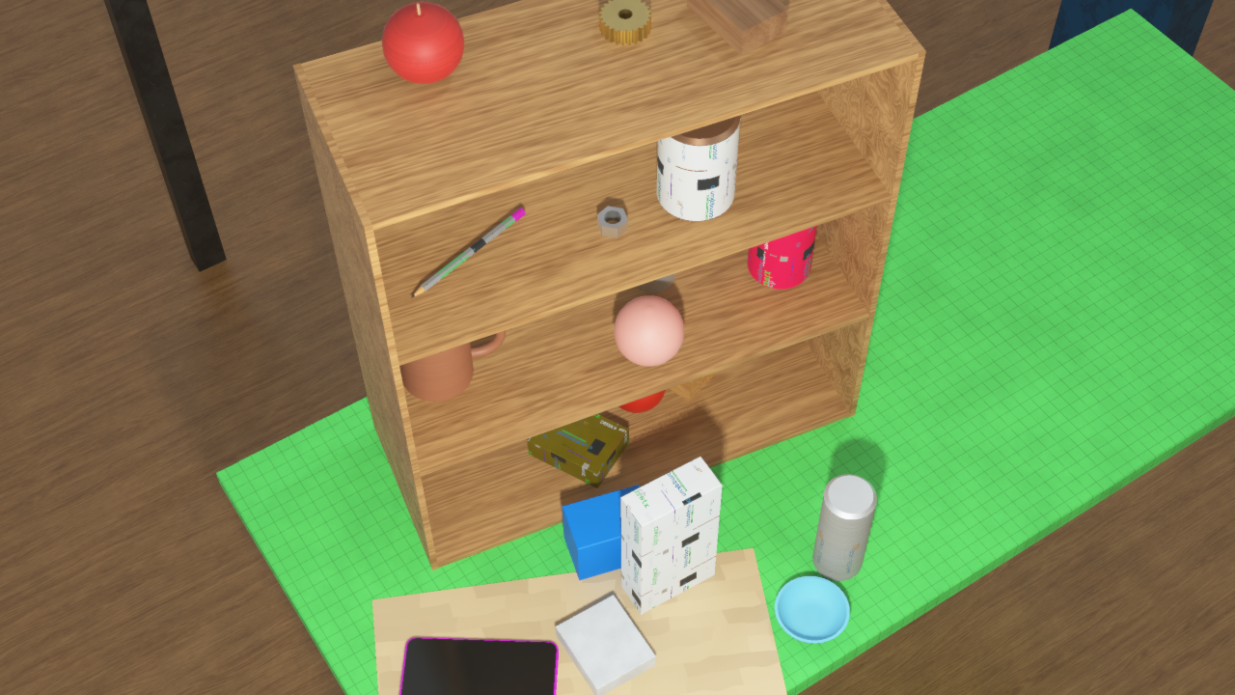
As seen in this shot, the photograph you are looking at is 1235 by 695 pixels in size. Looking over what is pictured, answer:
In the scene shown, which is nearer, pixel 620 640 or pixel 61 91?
pixel 620 640

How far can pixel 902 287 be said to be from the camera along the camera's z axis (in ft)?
6.402

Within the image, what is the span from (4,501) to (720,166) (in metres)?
1.851

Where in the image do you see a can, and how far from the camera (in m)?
(699, 171), 1.464 m

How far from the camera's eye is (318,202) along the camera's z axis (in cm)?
325.5

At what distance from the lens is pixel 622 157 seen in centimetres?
157.4

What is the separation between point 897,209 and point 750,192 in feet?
1.738

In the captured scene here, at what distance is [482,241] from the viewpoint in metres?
1.501

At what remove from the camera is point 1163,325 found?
191.4cm

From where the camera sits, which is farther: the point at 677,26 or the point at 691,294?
the point at 691,294

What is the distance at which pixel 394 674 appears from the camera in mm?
1650

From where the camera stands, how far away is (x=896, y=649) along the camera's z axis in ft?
8.717

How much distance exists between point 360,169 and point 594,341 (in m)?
0.419

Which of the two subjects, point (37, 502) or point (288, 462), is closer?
point (288, 462)

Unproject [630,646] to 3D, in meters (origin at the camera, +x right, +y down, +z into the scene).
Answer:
(0.013, 0.302, 1.643)

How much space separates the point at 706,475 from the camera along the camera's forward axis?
1579 mm

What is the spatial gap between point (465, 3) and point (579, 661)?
7.450 feet

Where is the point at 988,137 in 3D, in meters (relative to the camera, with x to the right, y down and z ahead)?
(0.480, -0.272, 2.099)
